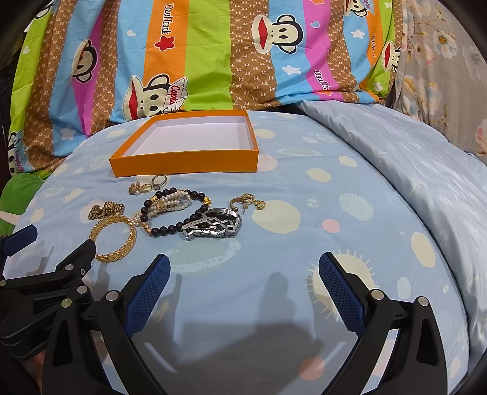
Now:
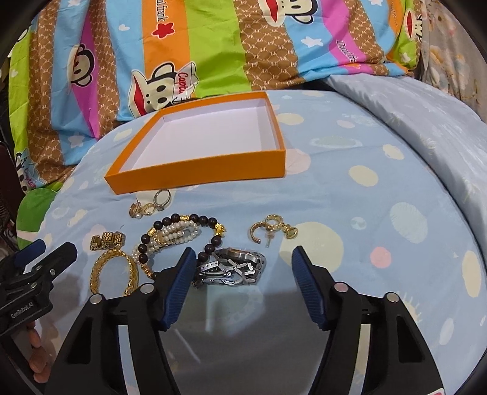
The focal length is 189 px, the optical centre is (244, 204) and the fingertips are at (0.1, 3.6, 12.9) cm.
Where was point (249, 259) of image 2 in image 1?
[231, 214]
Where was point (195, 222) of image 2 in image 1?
[189, 194]
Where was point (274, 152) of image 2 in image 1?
[250, 151]
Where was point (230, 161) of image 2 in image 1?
[216, 155]
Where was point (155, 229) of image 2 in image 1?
[157, 197]
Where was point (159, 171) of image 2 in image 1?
[157, 158]
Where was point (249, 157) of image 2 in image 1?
[230, 153]
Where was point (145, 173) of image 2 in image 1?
[145, 160]
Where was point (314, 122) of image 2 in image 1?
[284, 137]
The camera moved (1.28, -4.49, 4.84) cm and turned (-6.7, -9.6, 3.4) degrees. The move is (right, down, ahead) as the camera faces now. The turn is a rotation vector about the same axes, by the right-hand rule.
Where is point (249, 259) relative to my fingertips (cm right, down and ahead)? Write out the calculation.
Same point in image 1: (231, 214)
Lens distortion: small
With the camera's turn undone = (231, 214) rotated by (6.7, 9.6, -3.4) degrees = (263, 192)
Disparity in y = 192 − 259 = -67 px
Pixels from centre = 192 − 204 = -12 px
Depth = (focal length × move down − pixels from centre × move ahead) ÷ disparity = (189 × (-4.49) − (-12) × 4.84) ÷ (-67) = (-848.61 − (-58.08)) ÷ (-67) = -790.53 ÷ (-67) = 11.8 cm
Right of the camera = (x − centre x) × depth ÷ focal length = (249 − 244) × 11.8 ÷ 189 = 0.3 cm
Down from the camera = (y − centre y) × depth ÷ focal length = (259 − 204) × 11.8 ÷ 189 = 3.4 cm
From the fingertips = (right, down, depth) − fingertips = (0.3, 3.4, 11.8) − (0.1, 3.6, 12.9) = (0.2, -0.2, -1.1) cm
Between the fingers? yes
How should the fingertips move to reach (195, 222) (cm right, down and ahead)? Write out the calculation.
Same point in image 1: (189, 194)
Lens distortion: small
With the camera's turn undone = (189, 194) rotated by (6.7, 9.6, -3.4) degrees = (220, 175)
Disparity in y = 175 − 222 = -47 px
Pixels from centre = 175 − 204 = -29 px
Depth = (focal length × move down − pixels from centre × move ahead) ÷ disparity = (189 × (-4.49) − (-29) × 4.84) ÷ (-47) = (-848.61 − (-140.36)) ÷ (-47) = -708.25 ÷ (-47) = 15.1 cm
Right of the camera = (x − centre x) × depth ÷ focal length = (195 − 244) × 15.1 ÷ 189 = -3.9 cm
Down from the camera = (y − centre y) × depth ÷ focal length = (222 − 204) × 15.1 ÷ 189 = 1.4 cm
From the fingertips = (right, down, depth) − fingertips = (-3.9, 1.4, 15.1) − (0.1, 3.6, 12.9) = (-4.0, -2.2, 2.2) cm
Between the fingers? no
